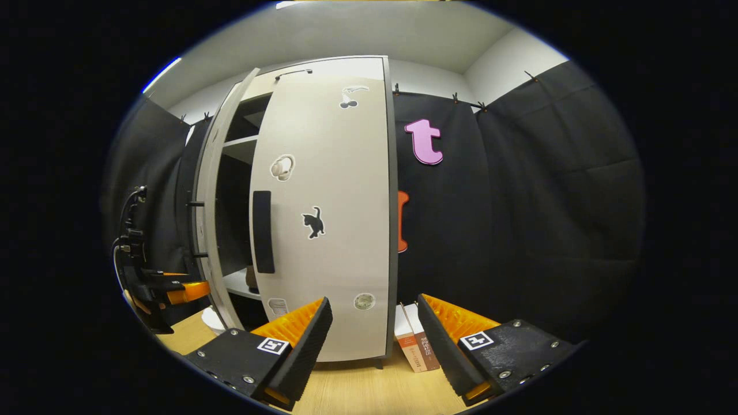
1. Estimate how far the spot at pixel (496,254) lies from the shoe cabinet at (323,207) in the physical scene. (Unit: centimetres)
92.4
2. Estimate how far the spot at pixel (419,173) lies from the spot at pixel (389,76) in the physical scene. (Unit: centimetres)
55.0
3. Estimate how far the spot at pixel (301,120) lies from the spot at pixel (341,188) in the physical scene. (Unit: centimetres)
18.1
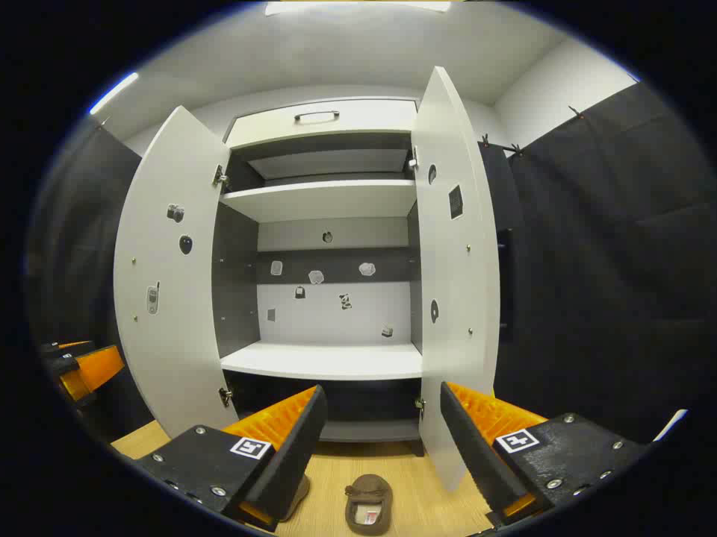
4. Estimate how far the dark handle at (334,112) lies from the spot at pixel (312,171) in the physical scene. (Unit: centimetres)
29.0
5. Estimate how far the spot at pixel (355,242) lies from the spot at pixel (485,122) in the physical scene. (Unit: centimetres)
211.9
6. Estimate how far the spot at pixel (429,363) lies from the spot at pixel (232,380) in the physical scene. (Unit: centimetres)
51.0
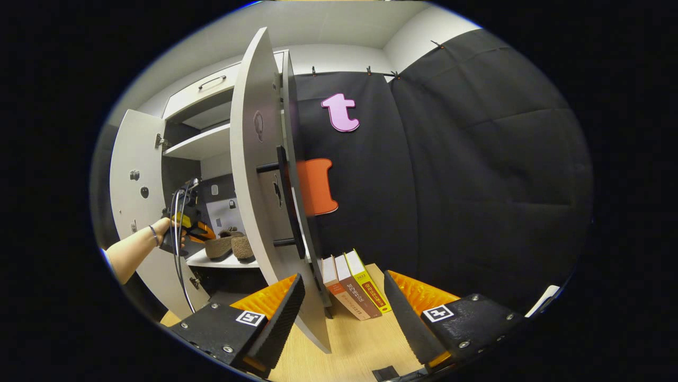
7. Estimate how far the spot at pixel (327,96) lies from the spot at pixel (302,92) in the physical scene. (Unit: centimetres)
15.9
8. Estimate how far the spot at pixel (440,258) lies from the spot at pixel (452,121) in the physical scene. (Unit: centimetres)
86.2
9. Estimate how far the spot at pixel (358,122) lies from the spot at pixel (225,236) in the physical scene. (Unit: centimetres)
92.3
